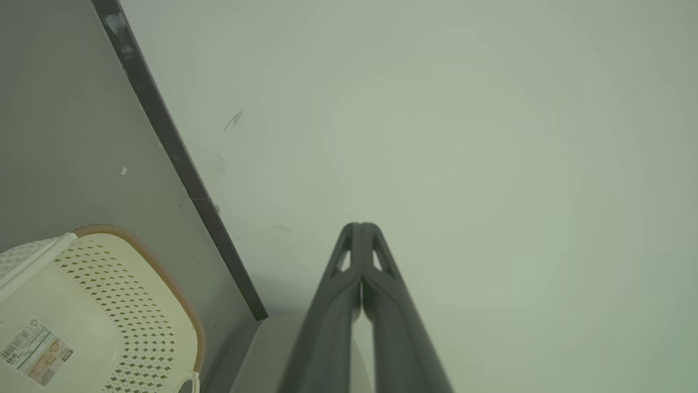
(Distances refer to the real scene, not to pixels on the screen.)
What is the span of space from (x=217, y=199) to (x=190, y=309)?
0.925 feet

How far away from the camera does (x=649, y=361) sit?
28.36 inches

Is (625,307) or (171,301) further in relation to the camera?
(625,307)

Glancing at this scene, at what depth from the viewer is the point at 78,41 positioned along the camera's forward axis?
1.563 feet

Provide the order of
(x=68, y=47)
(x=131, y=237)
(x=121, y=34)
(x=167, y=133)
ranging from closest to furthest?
(x=131, y=237) < (x=68, y=47) < (x=121, y=34) < (x=167, y=133)

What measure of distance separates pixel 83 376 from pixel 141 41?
545 mm

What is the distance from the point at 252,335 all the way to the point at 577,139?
772 millimetres

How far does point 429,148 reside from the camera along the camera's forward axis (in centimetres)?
54.8

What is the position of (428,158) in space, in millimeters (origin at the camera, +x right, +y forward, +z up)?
(150, 559, 71)

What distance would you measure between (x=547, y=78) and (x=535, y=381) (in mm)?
872

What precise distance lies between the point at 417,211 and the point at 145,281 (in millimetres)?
477

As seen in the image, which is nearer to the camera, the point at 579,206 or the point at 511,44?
the point at 511,44

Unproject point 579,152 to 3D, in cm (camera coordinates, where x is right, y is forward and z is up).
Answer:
(40.0, 49.4, 7.5)

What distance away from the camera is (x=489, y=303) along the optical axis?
723mm

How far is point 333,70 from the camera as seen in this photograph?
50.6cm

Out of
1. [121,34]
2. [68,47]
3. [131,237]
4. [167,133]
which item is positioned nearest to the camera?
[131,237]

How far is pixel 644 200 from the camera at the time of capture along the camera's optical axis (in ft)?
1.675

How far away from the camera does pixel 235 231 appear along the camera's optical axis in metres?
0.740

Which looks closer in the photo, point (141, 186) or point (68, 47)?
point (68, 47)

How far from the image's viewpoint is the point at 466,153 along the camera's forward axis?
54.0cm

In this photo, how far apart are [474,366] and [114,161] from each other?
1.006m

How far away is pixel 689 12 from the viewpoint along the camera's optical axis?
356mm

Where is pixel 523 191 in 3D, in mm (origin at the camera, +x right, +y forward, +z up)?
(331, 555, 9)
